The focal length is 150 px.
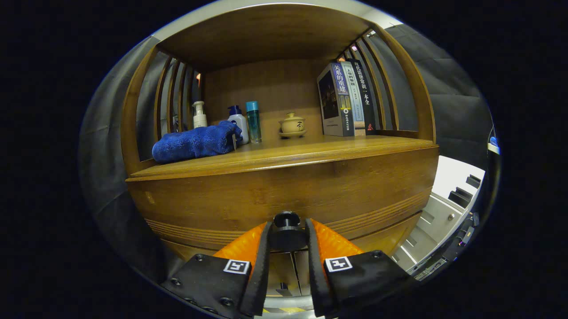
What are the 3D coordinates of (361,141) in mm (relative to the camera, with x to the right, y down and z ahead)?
(112, -41, 198)

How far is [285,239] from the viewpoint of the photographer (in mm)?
118

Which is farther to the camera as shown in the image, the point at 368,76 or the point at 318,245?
the point at 368,76

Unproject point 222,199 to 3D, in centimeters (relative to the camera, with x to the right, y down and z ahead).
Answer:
(-7.3, 4.3, 14.7)

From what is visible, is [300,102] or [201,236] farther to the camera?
[300,102]

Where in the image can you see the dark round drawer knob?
(286, 220)

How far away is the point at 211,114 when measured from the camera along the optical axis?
452mm

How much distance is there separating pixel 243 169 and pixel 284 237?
0.086m

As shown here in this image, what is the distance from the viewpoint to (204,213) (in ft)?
0.484

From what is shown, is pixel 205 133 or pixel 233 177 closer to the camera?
pixel 233 177

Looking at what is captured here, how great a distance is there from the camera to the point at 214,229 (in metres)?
0.151

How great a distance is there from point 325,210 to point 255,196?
8.1 cm

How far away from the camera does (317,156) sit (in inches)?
5.75

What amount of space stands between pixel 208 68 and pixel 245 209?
588 millimetres

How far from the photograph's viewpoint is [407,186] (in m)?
0.160

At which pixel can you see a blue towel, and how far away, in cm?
[195, 142], 20.3 cm

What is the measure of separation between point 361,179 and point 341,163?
0.035 m

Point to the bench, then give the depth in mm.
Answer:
[284, 155], 152 mm

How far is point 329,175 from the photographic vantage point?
5.83 inches

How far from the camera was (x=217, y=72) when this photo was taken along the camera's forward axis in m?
0.402
